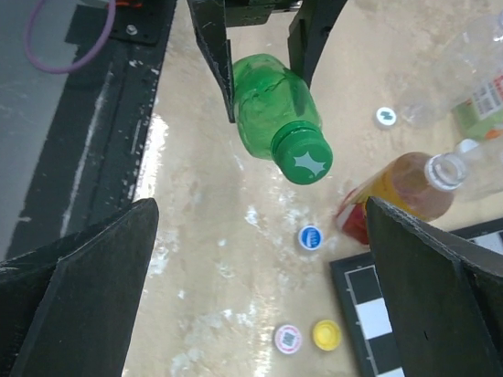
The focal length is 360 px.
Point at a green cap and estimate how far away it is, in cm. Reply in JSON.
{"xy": [303, 153], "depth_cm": 19.0}
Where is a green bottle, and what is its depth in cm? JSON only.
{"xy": [276, 114], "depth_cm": 21.9}
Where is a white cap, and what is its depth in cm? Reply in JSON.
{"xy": [288, 336], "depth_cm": 38.1}
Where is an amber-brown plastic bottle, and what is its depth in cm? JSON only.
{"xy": [418, 183], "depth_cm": 30.7}
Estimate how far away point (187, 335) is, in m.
0.374
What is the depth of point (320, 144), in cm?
19.1
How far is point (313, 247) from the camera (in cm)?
41.5
